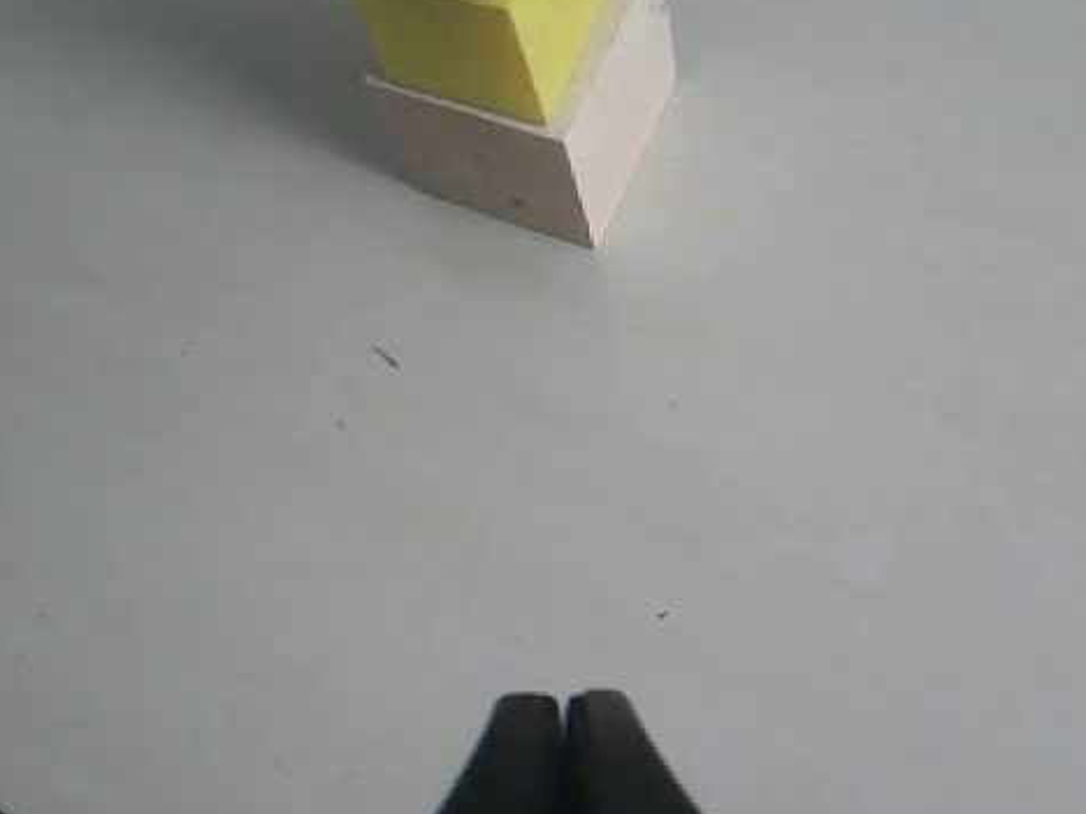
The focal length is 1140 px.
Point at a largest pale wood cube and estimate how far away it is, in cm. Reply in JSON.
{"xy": [555, 179], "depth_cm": 40.5}
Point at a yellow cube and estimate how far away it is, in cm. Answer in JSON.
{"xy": [497, 52], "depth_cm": 34.8}
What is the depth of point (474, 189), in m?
0.45
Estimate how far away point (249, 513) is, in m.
0.45
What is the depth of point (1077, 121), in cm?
42.6
